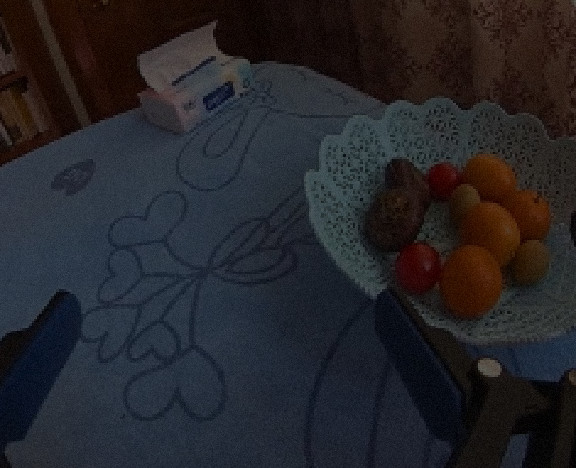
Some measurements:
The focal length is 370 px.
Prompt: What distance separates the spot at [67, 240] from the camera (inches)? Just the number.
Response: 11.5

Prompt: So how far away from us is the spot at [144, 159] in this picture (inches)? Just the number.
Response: 14.7

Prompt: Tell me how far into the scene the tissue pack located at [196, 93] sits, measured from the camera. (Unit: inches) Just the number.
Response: 15.4

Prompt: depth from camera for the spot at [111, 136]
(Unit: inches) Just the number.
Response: 17.3

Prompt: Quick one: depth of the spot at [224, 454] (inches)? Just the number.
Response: 6.3

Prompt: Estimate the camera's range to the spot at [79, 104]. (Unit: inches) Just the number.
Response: 47.7

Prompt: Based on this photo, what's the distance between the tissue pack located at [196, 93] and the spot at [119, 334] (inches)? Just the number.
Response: 11.5

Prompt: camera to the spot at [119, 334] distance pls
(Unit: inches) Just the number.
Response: 8.6

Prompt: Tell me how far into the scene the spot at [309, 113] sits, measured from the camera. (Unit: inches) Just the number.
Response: 15.0

